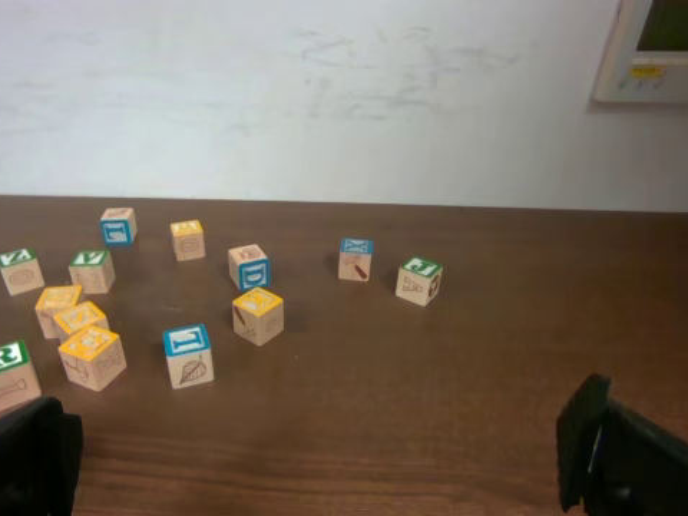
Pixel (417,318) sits 41.7 cm from the camera.
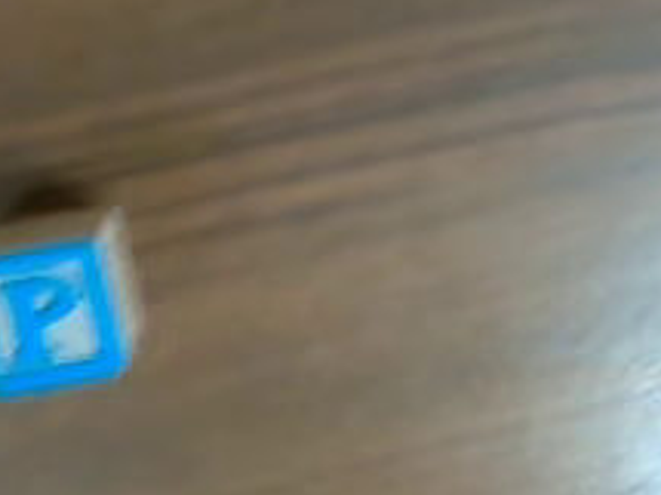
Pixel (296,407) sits 25.1 cm from the camera.
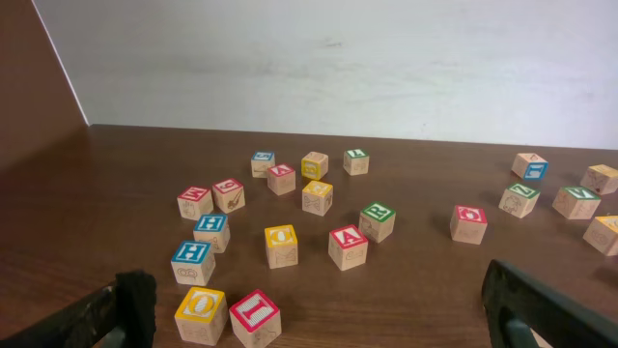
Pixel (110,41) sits 57.9 cm from the camera.
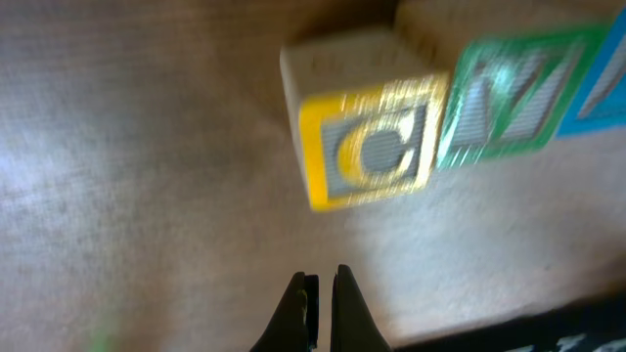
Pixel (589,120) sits 7.4 cm from the camera.
